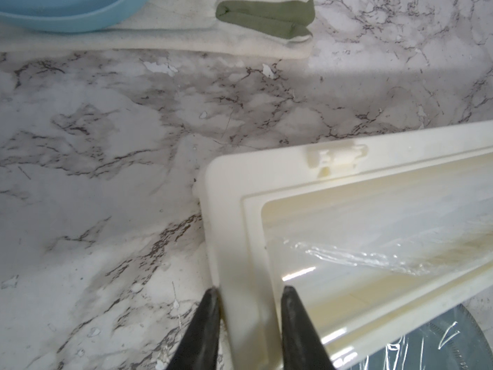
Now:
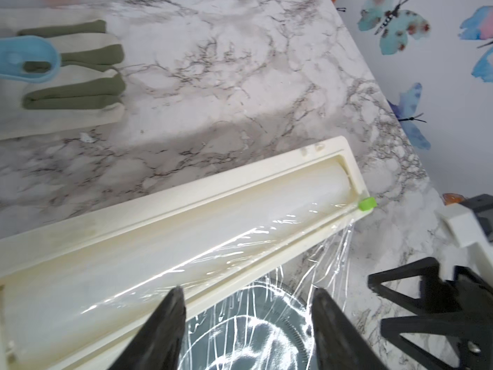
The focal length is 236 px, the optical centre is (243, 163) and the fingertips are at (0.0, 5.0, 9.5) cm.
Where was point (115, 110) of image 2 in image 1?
[307, 44]
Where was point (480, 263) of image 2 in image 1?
out of view
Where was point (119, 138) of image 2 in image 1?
[298, 81]
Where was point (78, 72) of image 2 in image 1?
out of view
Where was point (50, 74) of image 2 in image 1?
out of view
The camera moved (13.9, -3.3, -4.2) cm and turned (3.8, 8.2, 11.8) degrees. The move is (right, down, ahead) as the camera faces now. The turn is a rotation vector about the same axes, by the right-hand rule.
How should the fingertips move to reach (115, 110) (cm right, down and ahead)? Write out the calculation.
Match in image 1: (307, 44)
Lens distortion: small
Corrected for the turn = (307, 44) rotated by (-3.8, -8.2, -11.8) degrees = (248, 59)
Disparity in x = 248 − 115 = 133 px
Pixels from centre = 248 − 243 = 5 px
Depth = (focal length × move right − pixels from centre × move ahead) ÷ disparity = (236 × 13.9 − 5 × (-4.2)) ÷ 133 = (3280.4 − (-21)) ÷ 133 = 3301.4 ÷ 133 = 24.8 cm
Right of the camera ≈ -13.5 cm
Down from the camera ≈ -5.3 cm
Offset = (right, down, depth) − fingertips = (-13.5, -5.3, 24.8) − (0.0, 5.0, 9.5) = (-13.5, -10.3, 15.3) cm
If I closed now, would that point be between the fingertips? no
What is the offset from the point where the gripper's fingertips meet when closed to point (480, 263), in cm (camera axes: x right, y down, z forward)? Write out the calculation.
Match in image 1: out of view, so can't triangulate
Estimated depth ≈ 20.1 cm
Right of the camera ≈ 20.3 cm
Down from the camera ≈ 7.9 cm
Offset = (right, down, depth) − fingertips = (20.3, 7.9, 20.1) − (0.0, 5.0, 9.5) = (20.3, 2.9, 10.6) cm
If I closed now, would that point be between the fingertips? no
